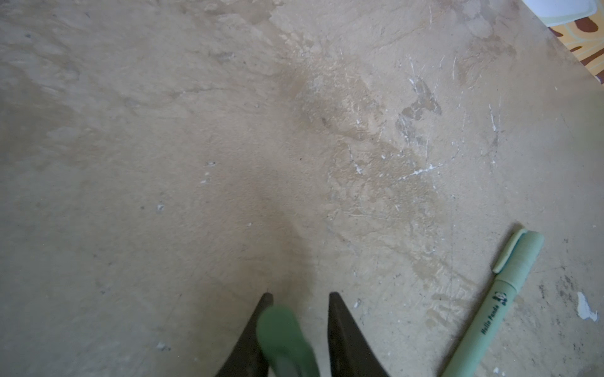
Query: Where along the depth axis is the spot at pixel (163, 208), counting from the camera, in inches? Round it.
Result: 4 in
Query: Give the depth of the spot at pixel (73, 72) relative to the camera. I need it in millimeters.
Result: 95 mm
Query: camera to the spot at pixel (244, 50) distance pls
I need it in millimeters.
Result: 125 mm
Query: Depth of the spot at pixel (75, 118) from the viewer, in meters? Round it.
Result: 0.09 m
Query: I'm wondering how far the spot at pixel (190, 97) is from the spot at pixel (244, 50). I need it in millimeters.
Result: 43 mm
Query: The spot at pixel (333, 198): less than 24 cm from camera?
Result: Yes
